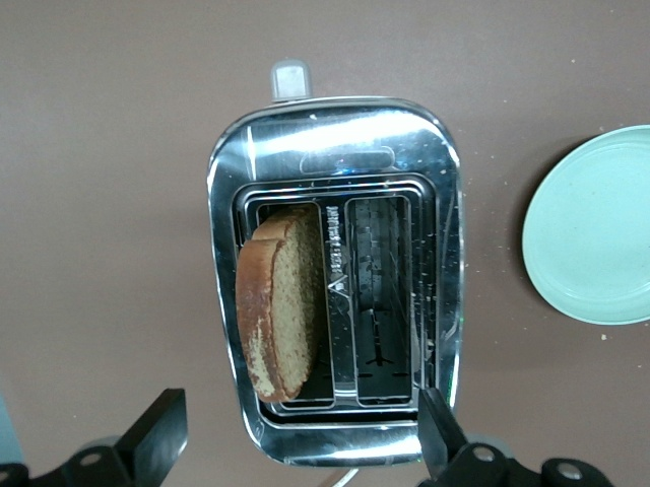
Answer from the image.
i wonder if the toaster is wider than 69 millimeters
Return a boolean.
true
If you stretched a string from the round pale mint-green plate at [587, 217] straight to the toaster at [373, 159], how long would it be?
about 296 millimeters
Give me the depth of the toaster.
about 218 millimeters
